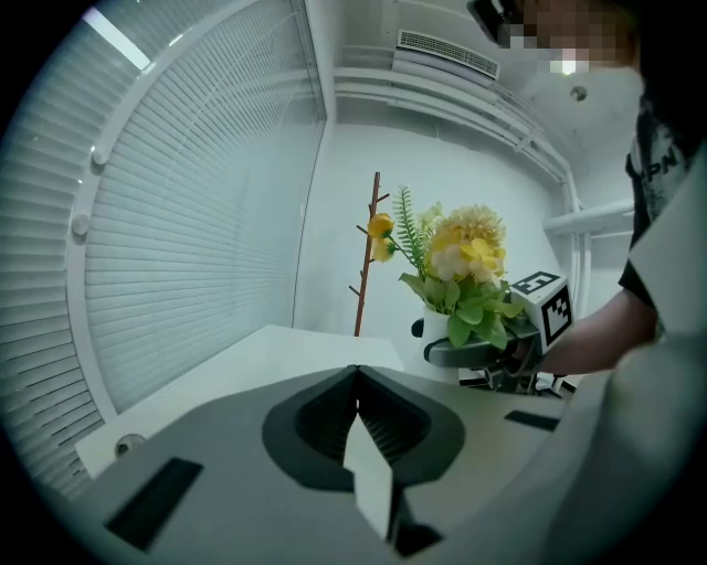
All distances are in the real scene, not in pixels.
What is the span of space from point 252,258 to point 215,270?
19.8 centimetres

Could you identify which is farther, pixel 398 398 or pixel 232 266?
pixel 232 266

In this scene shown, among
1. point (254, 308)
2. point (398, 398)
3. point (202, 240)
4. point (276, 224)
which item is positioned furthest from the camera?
point (276, 224)

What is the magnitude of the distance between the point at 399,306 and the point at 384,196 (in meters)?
0.85

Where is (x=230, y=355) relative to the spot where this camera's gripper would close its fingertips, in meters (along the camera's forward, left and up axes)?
(0.310, 0.388, -0.174)

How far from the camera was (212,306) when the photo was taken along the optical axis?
402mm

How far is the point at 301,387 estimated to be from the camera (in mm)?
74

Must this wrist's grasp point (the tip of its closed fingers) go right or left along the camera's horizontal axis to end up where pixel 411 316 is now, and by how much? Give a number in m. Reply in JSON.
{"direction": "right", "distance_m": 0.478}

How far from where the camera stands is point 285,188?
76.4cm

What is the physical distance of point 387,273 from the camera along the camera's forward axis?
1324mm

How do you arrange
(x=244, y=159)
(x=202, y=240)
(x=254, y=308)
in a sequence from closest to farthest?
(x=202, y=240) → (x=244, y=159) → (x=254, y=308)

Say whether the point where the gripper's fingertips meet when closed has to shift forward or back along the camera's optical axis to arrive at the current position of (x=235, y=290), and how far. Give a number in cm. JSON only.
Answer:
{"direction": "forward", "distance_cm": 39.9}

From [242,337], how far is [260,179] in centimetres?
61.6

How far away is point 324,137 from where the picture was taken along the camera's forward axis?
1.15 metres

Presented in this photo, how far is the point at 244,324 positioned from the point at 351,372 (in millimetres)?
648

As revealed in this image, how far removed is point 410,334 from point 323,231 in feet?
3.74

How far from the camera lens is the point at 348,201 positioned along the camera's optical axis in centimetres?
129.0

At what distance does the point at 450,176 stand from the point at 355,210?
0.98 m

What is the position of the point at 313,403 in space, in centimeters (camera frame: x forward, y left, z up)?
(6.2, 1.8, -5.3)

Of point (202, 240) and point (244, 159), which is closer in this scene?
point (202, 240)

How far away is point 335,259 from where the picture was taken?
1.31 metres

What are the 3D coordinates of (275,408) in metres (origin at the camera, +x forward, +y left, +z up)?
(0.054, 0.032, -0.051)

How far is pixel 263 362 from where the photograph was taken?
43.5cm

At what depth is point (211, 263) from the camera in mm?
385

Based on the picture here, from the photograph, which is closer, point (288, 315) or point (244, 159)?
point (244, 159)

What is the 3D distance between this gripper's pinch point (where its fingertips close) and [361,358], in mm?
501

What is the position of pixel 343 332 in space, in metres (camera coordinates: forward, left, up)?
(1.335, 0.090, -0.417)
